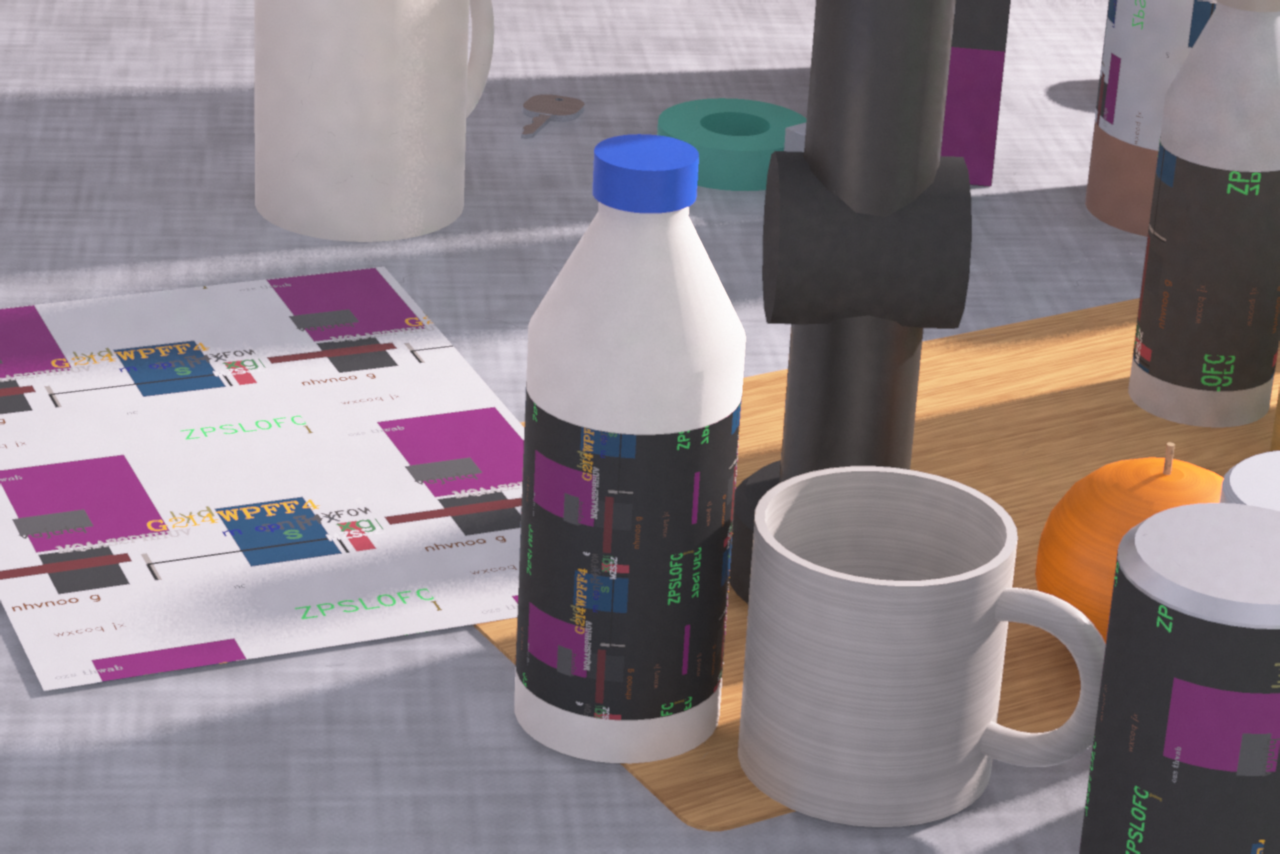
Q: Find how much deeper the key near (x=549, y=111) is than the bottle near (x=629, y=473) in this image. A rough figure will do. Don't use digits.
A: Fifty-six centimetres
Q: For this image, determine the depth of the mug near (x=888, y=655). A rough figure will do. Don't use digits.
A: Ninety centimetres
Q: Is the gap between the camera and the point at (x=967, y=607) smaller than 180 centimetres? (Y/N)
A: Y
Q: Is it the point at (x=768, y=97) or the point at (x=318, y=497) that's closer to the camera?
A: The point at (x=318, y=497)
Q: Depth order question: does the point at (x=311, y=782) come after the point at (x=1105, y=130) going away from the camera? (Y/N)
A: N
